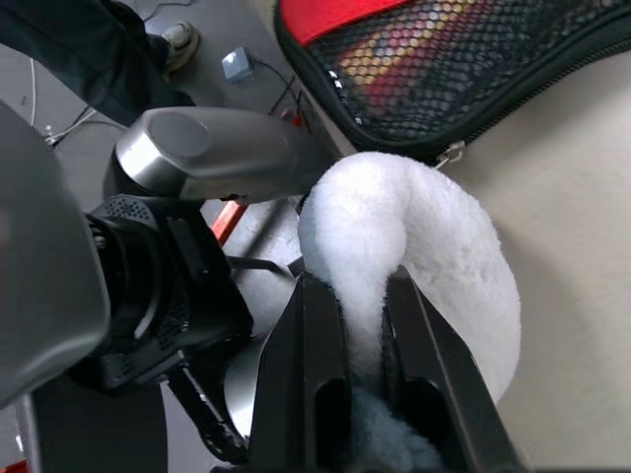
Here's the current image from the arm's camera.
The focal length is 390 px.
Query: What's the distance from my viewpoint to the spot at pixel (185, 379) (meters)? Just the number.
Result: 0.289
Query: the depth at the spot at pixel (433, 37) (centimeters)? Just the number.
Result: 15.7
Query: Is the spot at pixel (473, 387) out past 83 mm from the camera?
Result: No.
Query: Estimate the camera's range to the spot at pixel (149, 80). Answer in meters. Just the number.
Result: 0.815
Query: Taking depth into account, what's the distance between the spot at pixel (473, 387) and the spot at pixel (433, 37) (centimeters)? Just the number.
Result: 14.5
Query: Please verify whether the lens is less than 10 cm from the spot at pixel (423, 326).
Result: Yes.
